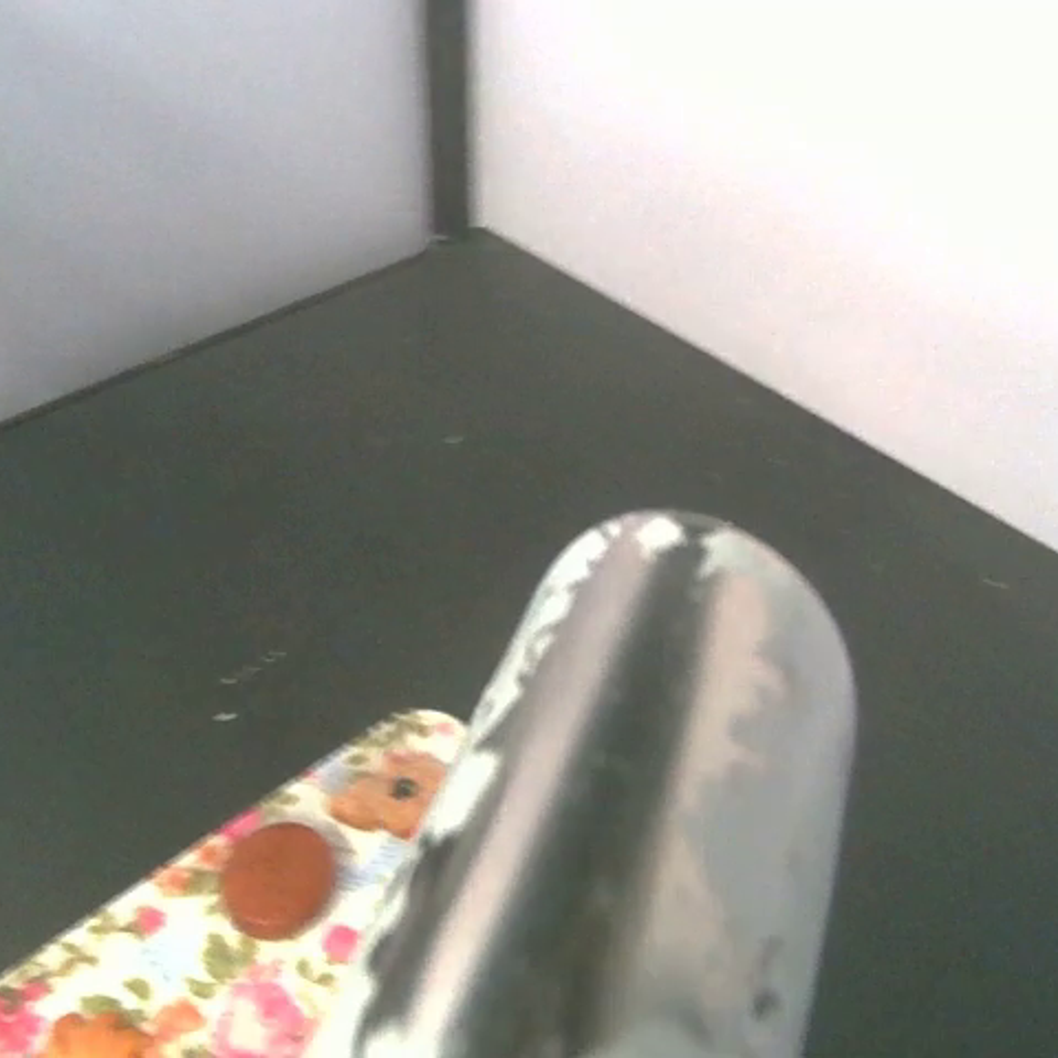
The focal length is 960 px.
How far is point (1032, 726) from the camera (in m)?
0.463
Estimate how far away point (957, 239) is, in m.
0.528
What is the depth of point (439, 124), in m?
0.774
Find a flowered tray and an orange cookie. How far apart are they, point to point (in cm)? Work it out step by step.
Flowered tray: pixel (153, 964), depth ≈ 36.0 cm
Orange cookie: pixel (283, 860), depth ≈ 37.4 cm
Gap across the image ≈ 5.8 cm
Depth gap = 37.4 - 36.0 = 1.4 cm
Distance = √(gap across the image² + depth gap²) = √(5.8² + 1.4²) = 6.0 cm
